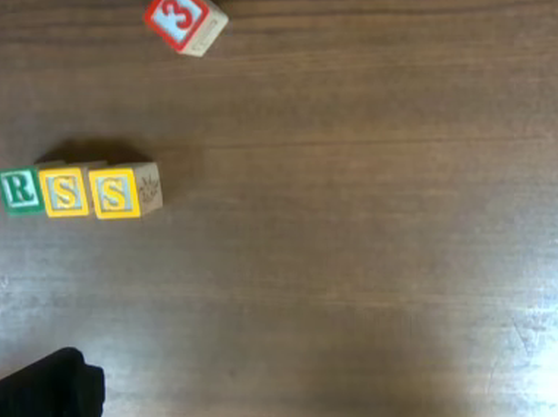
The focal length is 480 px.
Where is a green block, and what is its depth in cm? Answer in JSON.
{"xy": [19, 182], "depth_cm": 30.2}
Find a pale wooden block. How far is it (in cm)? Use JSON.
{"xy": [185, 16], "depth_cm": 26.4}
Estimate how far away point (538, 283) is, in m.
0.296
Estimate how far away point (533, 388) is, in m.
0.311
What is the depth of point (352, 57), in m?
0.284
